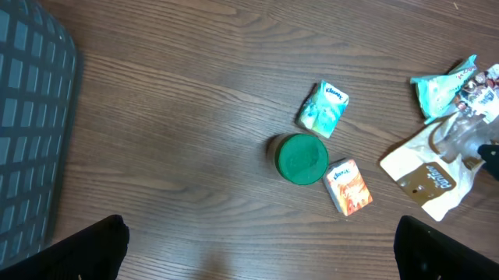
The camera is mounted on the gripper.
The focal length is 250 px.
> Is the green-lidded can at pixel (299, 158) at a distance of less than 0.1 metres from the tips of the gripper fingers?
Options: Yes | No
No
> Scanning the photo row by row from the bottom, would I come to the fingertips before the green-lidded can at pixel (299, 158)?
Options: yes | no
yes
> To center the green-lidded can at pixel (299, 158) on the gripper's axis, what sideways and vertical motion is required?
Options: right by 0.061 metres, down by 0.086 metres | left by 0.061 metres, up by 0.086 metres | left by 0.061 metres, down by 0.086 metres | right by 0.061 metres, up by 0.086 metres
right by 0.061 metres, down by 0.086 metres
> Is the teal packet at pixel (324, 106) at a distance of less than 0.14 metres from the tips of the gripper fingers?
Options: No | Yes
No
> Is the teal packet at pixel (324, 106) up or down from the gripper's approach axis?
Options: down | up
down
